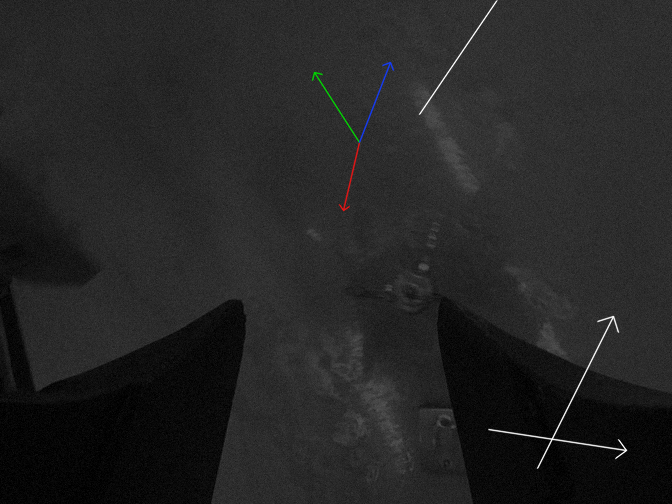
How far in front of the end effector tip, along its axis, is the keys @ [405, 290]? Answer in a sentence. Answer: Only counting the approach direction, the keys @ [405, 290] is forward of the fingertip plane by 4.0 centimetres.
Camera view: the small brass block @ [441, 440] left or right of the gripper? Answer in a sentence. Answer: The small brass block @ [441, 440] is positioned to the gripper's right.
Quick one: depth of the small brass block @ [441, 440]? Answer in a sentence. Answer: The small brass block @ [441, 440] appears at a camera distance of 18.9 centimetres.
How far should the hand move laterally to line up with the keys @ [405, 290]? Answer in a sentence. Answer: Lining my fingers up with the keys @ [405, 290] takes a sideways move of 3.3 centimetres to the right.
